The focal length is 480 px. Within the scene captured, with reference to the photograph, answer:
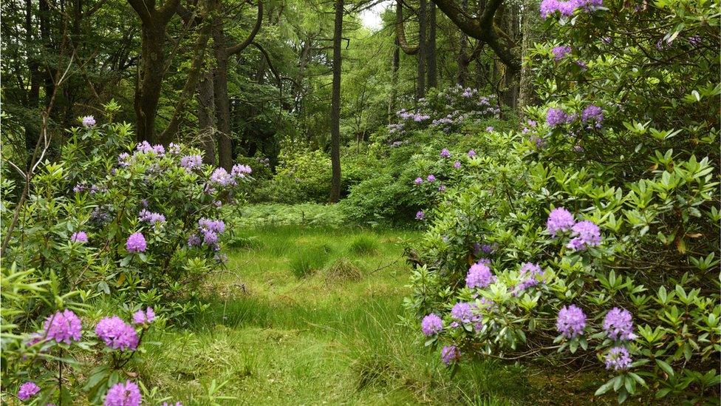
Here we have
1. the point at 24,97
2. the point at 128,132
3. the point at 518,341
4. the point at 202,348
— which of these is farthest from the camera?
the point at 24,97

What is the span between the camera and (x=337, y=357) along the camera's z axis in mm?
2902

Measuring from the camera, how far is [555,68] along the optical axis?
257 cm

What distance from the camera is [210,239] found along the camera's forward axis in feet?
12.6

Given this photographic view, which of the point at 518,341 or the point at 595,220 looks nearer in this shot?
the point at 595,220

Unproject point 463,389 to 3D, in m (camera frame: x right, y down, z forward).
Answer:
(0.52, 0.95, 2.44)

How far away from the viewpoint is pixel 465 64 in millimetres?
14367

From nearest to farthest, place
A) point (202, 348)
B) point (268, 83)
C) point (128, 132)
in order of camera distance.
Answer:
point (202, 348) → point (128, 132) → point (268, 83)

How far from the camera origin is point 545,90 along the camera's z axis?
109 inches

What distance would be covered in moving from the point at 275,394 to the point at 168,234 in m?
1.79

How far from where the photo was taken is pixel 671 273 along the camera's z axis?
6.89 ft

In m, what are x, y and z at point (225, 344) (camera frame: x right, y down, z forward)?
(-0.87, 0.91, 3.10)

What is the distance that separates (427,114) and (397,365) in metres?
10.00

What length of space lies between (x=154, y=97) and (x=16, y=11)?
610 cm

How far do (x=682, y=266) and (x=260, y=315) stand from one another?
294 centimetres

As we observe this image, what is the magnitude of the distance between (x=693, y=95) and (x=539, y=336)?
4.06 feet

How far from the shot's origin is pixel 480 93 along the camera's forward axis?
1244 centimetres

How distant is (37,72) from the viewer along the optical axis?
28.5 feet

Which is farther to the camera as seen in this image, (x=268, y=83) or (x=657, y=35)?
(x=268, y=83)

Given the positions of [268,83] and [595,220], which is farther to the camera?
[268,83]

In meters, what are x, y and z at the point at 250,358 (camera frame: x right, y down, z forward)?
(-0.65, 0.91, 2.80)

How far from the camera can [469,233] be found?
2900mm

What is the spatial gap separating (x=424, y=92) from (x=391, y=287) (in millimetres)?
9966
